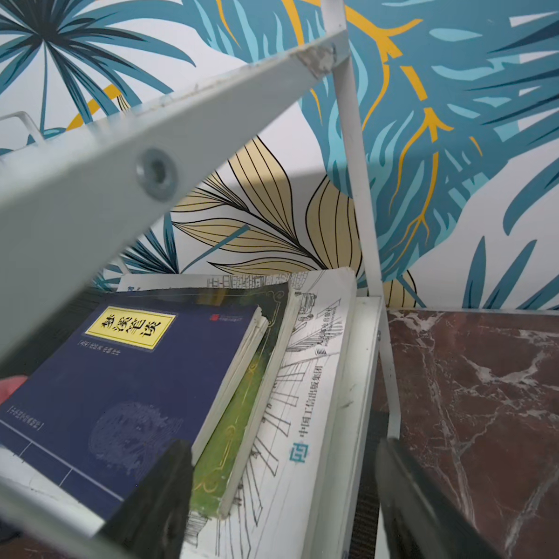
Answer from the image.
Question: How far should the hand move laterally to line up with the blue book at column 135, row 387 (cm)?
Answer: left: 10.2 cm

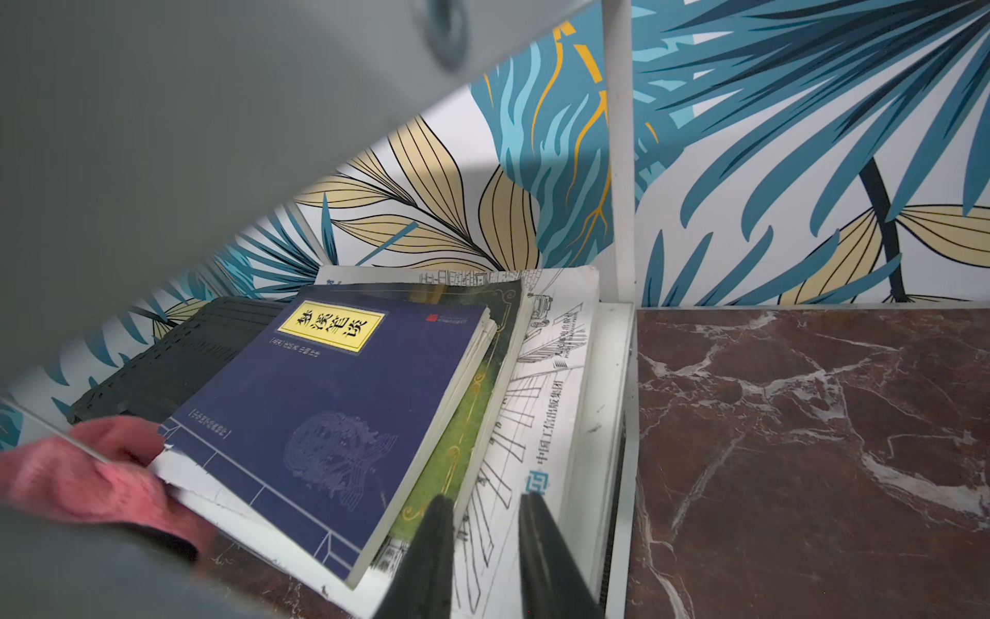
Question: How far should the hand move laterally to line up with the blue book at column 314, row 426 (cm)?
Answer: left: 9.6 cm

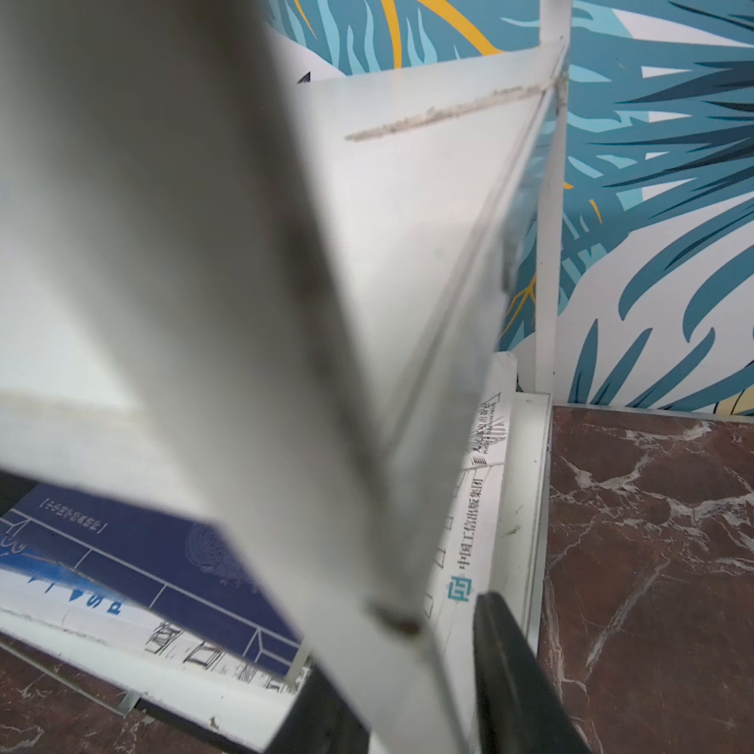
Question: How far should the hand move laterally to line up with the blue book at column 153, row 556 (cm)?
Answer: left: 12.1 cm

